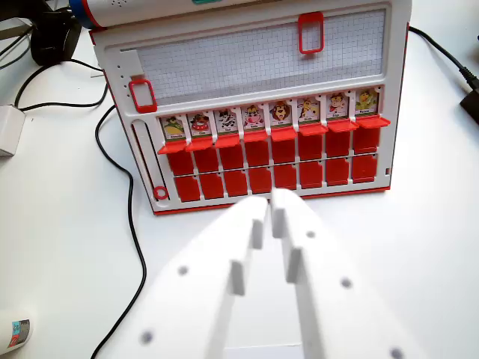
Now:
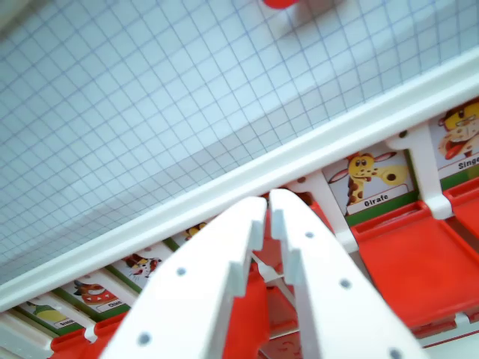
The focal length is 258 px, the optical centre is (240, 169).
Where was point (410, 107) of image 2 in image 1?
[323, 88]
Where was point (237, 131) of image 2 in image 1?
[280, 78]
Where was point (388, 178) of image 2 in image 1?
[314, 111]
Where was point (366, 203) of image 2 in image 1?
[305, 118]
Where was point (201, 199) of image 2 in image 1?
[261, 95]
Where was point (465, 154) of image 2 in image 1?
[335, 111]
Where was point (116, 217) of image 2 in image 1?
[231, 91]
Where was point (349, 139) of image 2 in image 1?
[307, 91]
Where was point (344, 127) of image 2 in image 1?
[307, 87]
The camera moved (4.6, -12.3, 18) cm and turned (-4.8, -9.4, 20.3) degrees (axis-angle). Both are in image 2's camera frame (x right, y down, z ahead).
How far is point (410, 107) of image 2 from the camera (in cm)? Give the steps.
Match in image 1: (323, 88)
Lens distortion: small
With the camera's turn undone = (323, 88) rotated by (4.8, 9.4, -20.3) degrees = (334, 24)
Shift in y = 24 − 107 = -83 px
Pixels from centre = 24 − 169 = -145 px
Depth = (focal length × move down − pixels from centre × move ahead) ÷ shift = (258 × (-12.3) − (-145) × 18) ÷ (-83) = (-3173.4 − (-2610)) ÷ (-83) = -563.4 ÷ (-83) = 6.8 cm
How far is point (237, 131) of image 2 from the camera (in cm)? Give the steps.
Match in image 1: (280, 78)
Lens distortion: small
With the camera's turn undone = (280, 78) rotated by (4.8, 9.4, -20.3) degrees = (285, 34)
Shift in y = 34 − 131 = -97 px
Pixels from centre = 34 − 169 = -135 px
Depth = (focal length × move down − pixels from centre × move ahead) ÷ shift = (258 × (-12.3) − (-135) × 18) ÷ (-97) = (-3173.4 − (-2430)) ÷ (-97) = -743.4 ÷ (-97) = 7.7 cm
